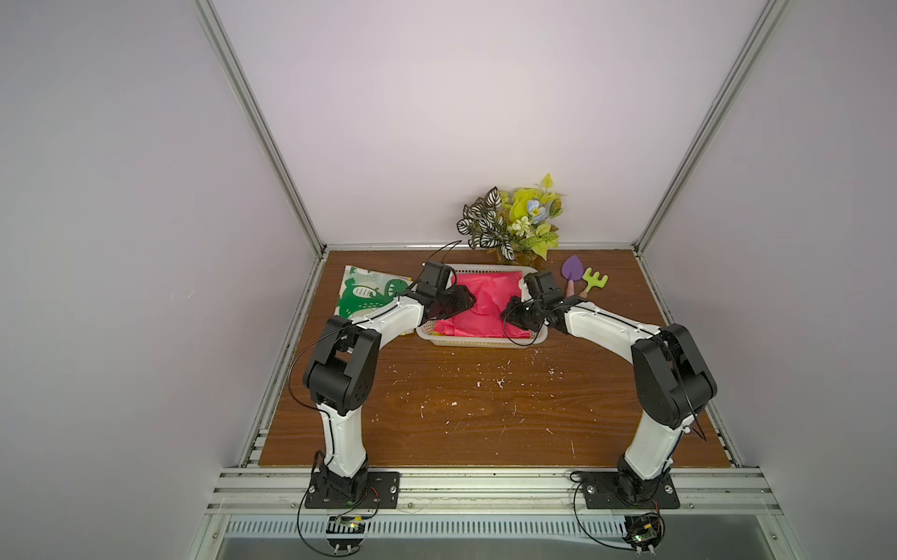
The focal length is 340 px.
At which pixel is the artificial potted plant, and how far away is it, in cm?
(518, 225), 96.0 cm
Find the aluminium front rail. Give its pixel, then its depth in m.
(555, 490), 0.761 m
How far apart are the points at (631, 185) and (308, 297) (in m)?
1.106
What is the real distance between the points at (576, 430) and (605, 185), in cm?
71.7
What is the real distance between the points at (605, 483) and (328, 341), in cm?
67.5
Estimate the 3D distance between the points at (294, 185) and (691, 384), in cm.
112.9
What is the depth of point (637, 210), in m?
1.127
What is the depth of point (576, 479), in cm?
77.0
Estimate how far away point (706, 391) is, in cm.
50.0
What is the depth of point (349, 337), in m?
0.561
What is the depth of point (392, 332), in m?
0.613
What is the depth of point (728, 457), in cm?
80.1
